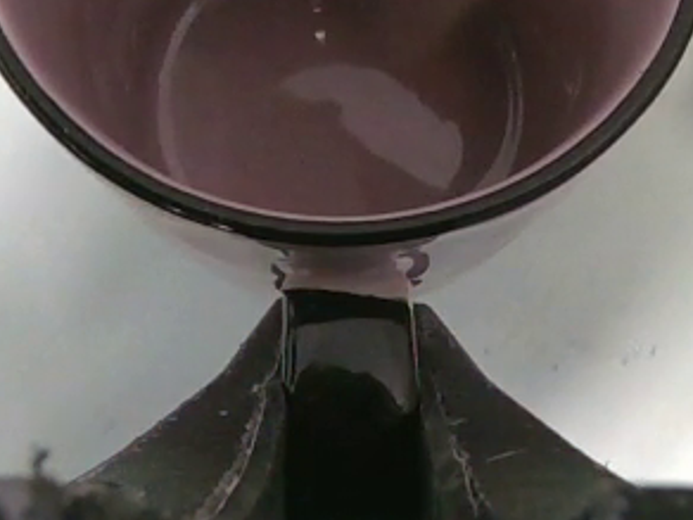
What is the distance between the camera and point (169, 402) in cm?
21.0

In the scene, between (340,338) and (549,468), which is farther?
(340,338)

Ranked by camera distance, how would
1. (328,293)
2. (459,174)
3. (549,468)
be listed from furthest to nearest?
(459,174)
(328,293)
(549,468)

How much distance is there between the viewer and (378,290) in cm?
12.5

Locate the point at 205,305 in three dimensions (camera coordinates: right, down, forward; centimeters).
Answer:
(-3.1, 1.0, 20.7)

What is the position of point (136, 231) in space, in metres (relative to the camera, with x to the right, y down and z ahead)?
(-0.046, -0.006, 0.204)

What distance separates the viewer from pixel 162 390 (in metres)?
0.210

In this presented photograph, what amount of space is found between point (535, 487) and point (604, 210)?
0.444 ft

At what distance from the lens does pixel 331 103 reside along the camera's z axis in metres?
0.177

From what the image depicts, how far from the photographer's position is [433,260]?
0.120 meters

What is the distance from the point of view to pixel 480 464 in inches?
3.34

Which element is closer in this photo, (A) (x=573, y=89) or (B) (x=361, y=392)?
(B) (x=361, y=392)

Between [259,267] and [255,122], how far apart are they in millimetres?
65

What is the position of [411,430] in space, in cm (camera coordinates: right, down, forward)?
(0.8, 2.0, 11.0)

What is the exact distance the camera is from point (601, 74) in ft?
0.432

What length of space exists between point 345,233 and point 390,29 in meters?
0.087

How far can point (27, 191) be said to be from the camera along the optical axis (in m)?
0.203

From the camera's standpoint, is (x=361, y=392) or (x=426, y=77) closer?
(x=361, y=392)

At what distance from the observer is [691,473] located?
0.212 metres

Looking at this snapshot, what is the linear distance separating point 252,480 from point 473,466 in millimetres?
20

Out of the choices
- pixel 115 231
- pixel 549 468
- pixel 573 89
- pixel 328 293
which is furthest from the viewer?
pixel 115 231

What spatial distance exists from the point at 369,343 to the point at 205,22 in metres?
0.082
